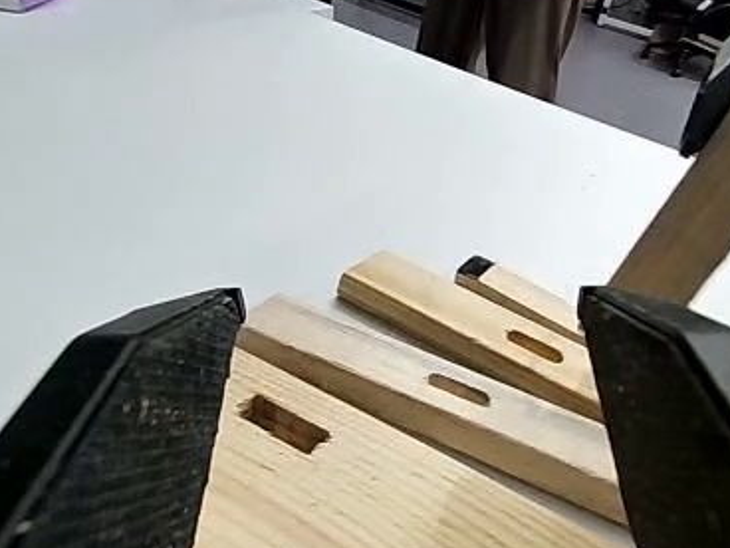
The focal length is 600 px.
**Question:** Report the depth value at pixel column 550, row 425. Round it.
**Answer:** 25 cm

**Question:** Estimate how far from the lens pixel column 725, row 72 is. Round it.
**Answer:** 20 cm

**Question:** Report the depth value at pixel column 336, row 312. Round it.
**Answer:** 33 cm

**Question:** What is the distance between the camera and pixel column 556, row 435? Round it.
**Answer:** 25 cm

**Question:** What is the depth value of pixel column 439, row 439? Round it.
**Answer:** 25 cm

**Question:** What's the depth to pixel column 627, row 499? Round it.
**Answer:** 8 cm

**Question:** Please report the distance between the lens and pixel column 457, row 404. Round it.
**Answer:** 25 cm

